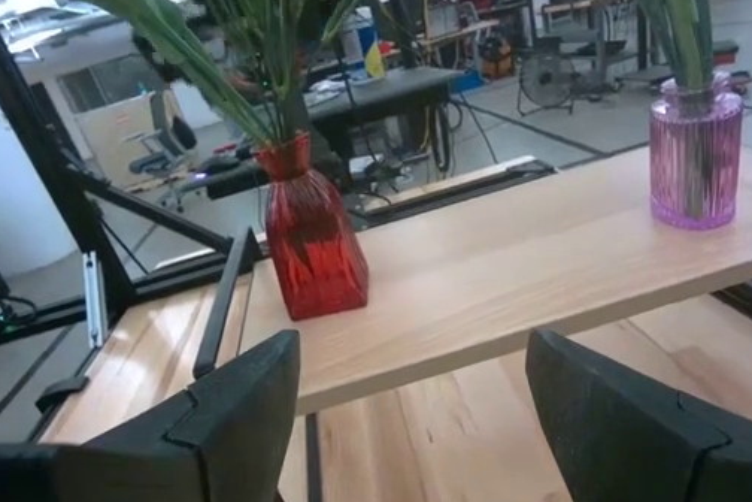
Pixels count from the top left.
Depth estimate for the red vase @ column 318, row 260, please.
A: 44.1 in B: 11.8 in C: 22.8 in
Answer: B
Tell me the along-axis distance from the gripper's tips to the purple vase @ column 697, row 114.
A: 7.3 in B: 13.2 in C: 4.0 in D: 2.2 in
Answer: A
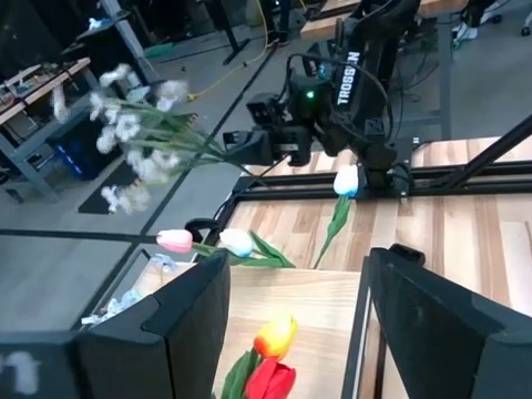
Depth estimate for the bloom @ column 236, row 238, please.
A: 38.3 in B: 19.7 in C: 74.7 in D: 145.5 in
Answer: B
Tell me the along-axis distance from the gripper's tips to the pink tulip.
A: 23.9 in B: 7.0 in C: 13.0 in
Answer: C
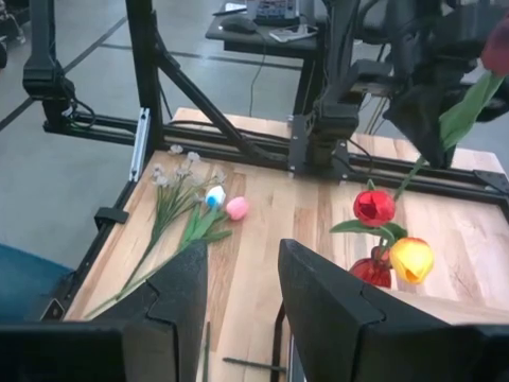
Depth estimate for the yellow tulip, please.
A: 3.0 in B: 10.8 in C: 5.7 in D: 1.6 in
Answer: B
